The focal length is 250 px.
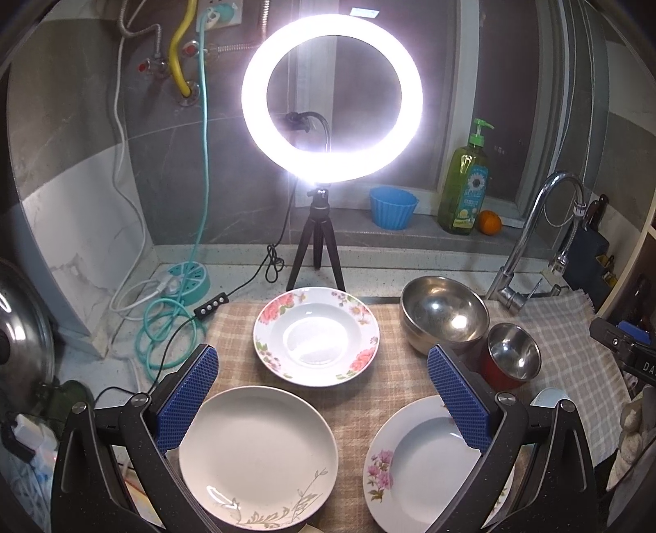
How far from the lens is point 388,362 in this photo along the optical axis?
0.34m

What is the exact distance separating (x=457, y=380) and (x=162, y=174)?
0.57 meters

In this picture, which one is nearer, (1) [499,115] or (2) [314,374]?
(2) [314,374]

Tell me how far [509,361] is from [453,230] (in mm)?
332

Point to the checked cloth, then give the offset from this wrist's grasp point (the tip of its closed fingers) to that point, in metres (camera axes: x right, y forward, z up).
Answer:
(361, 410), offset (0.047, 0.147, -0.138)

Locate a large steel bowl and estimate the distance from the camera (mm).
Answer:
(445,314), 372 mm

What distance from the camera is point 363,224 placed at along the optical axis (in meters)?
0.55

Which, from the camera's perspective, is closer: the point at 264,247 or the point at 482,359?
the point at 482,359

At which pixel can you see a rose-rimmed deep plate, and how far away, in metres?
[316,336], 0.369 metres

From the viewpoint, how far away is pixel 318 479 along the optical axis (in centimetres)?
20.3

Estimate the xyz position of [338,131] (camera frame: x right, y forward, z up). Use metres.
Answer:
(0.033, 0.504, 0.317)

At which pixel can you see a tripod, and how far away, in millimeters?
(319, 213), 394 millimeters

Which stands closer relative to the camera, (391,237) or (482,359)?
(482,359)

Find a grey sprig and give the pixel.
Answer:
[299, 506]

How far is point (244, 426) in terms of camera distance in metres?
0.25

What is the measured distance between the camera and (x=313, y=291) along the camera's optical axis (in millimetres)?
407

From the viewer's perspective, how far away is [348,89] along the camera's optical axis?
1.447 ft

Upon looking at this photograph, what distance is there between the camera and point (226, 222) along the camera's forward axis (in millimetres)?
501

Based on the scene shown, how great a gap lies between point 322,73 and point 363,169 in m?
0.28

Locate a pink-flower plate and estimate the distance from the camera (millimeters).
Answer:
(427,463), 215 millimeters

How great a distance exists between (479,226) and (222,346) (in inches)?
25.05

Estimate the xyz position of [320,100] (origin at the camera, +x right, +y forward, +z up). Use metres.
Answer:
(-0.008, 0.448, 0.367)

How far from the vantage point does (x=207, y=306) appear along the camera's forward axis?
15.91 inches
